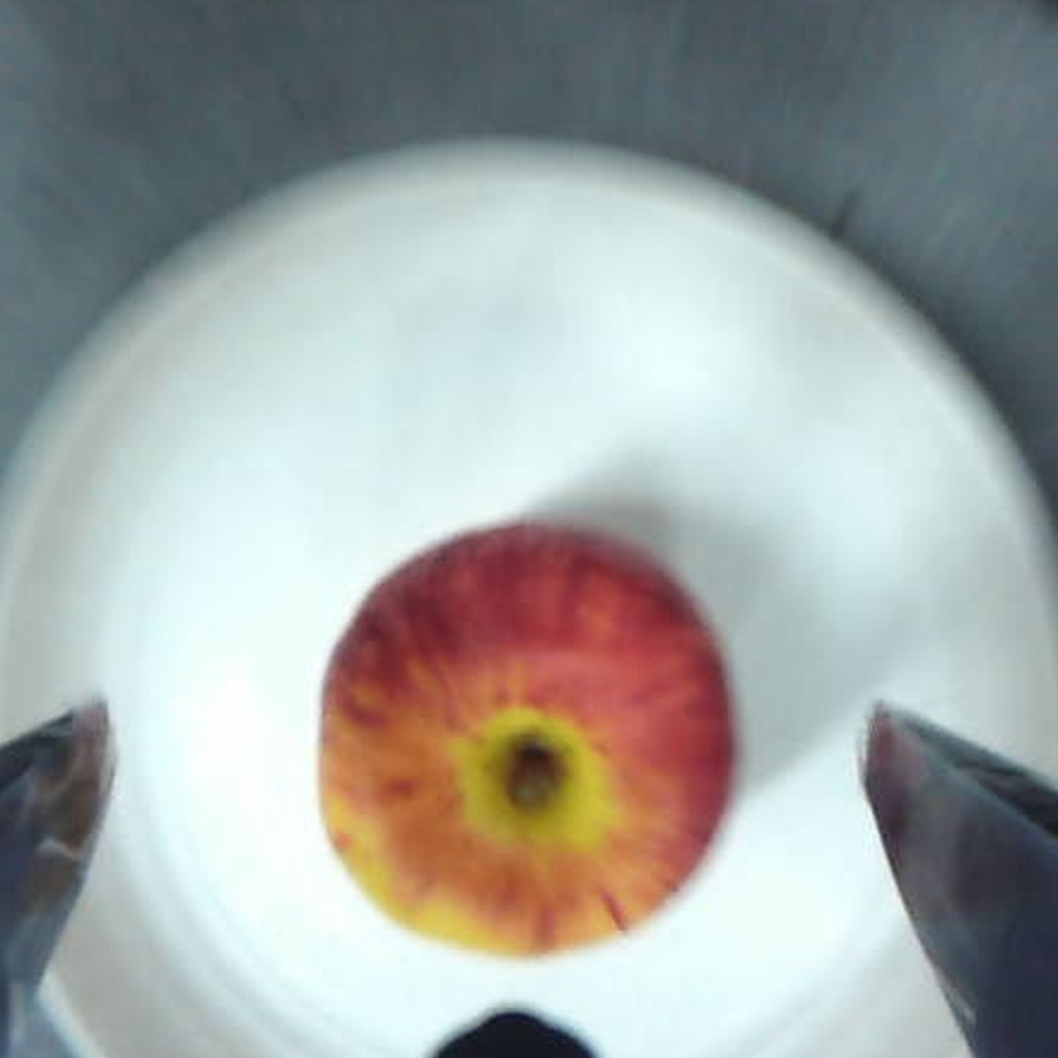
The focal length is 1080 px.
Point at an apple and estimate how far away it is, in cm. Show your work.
Pixel: (529, 712)
Endpoints: (529, 524), (529, 953)
Span in pixels = 953 - 524 = 429 px
Real span: about 6.3 cm
Depth = focal length * real span / span in pixels = 1080 * 6.3 / 429 = 15.9 cm
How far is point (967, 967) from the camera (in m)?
0.11
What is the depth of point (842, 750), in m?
0.21
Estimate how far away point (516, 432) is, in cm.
21.8
